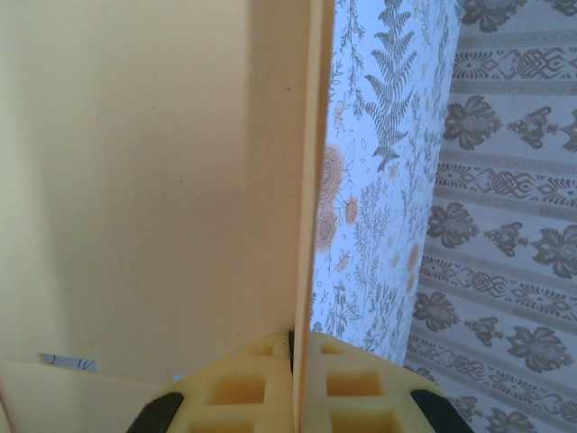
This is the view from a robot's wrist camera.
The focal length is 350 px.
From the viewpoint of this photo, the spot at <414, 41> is 31.7 centimeters away.
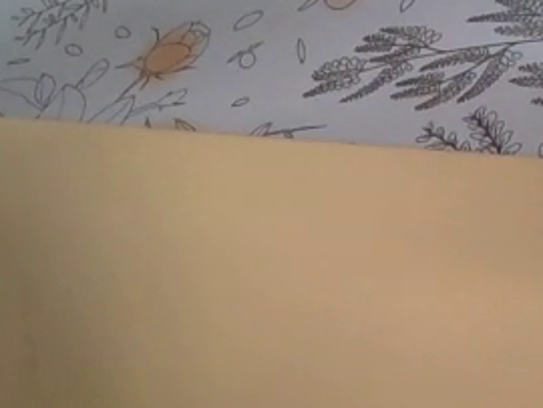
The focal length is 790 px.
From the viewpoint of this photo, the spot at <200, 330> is 11.4 centimeters away.
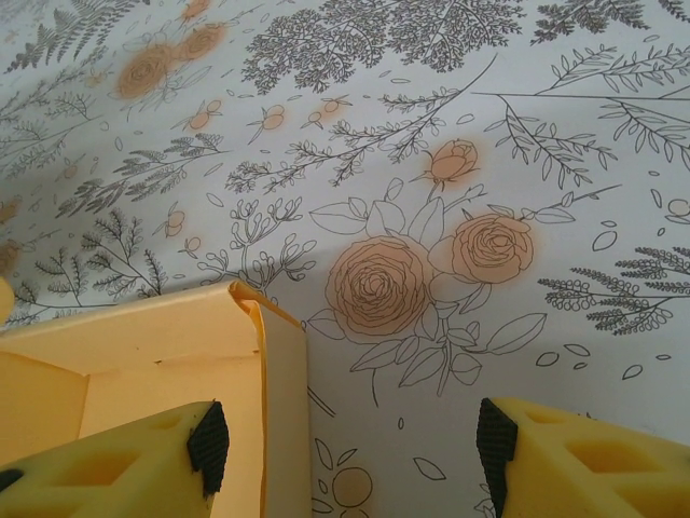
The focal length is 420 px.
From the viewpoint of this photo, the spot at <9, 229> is 24.3 centimeters away.
